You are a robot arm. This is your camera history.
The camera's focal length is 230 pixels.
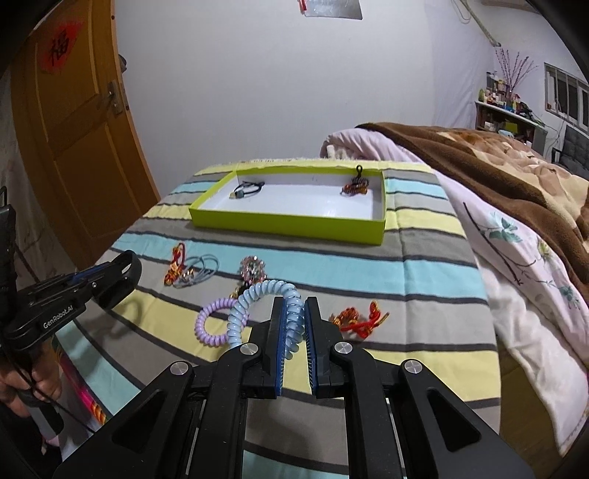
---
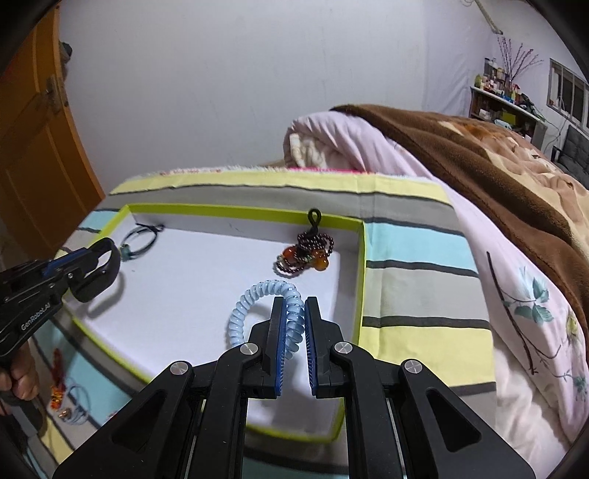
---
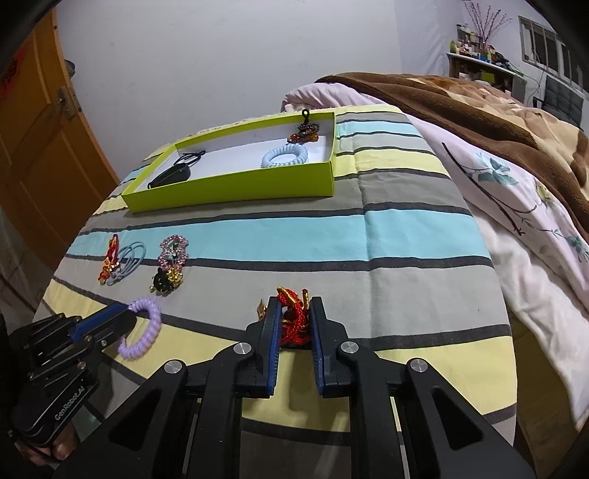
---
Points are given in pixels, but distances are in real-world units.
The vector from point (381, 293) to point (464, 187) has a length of 30.8cm.
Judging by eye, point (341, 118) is 31.4cm from the camera.
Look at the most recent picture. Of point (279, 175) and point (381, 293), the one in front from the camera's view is point (381, 293).
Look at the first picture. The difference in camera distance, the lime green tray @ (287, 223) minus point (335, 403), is 13.7cm.
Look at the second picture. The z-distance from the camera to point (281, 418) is 10.4cm.
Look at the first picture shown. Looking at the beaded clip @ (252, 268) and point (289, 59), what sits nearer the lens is the beaded clip @ (252, 268).
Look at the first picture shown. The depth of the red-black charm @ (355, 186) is 34.0cm.
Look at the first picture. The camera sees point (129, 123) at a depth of 71.9cm.
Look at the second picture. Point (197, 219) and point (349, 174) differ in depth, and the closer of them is point (197, 219).
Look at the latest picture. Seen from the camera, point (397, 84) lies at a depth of 48.0cm.
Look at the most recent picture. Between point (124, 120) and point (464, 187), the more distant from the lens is point (124, 120).
